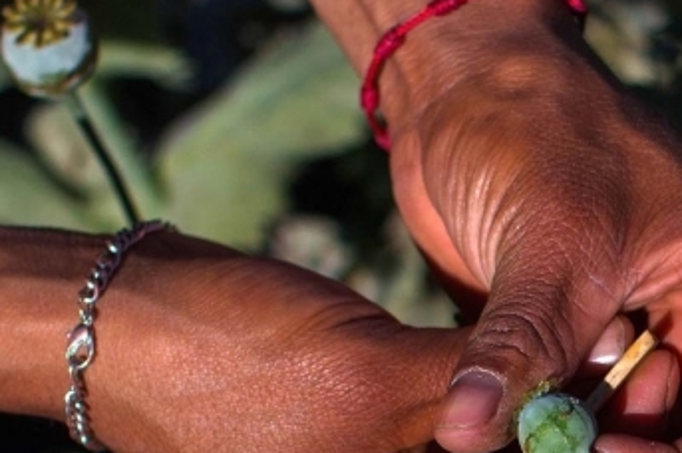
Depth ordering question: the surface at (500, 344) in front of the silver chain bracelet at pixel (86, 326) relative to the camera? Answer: yes
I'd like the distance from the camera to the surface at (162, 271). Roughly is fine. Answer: ~74 cm
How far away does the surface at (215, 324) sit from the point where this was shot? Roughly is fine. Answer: ~71 cm
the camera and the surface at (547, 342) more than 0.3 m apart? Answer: yes
